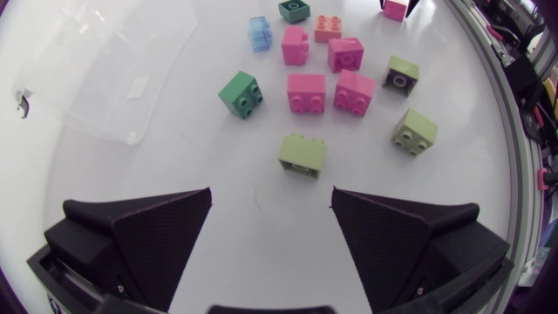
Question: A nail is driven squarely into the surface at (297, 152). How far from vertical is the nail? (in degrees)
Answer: 2

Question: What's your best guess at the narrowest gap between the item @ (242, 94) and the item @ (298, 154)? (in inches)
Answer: 2.0

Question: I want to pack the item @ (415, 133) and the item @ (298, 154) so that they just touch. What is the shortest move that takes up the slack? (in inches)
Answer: 2.5

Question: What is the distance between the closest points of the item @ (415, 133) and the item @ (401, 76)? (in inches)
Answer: 1.4

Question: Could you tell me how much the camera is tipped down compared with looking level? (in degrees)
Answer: 71

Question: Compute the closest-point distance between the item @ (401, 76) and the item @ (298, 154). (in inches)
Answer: 3.8

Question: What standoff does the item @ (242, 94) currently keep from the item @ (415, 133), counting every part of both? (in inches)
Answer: 4.7

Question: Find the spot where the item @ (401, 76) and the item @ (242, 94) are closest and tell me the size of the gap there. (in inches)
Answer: 4.7

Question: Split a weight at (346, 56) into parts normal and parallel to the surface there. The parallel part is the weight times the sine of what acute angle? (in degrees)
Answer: 87

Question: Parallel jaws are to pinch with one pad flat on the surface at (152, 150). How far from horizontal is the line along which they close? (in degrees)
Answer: 90

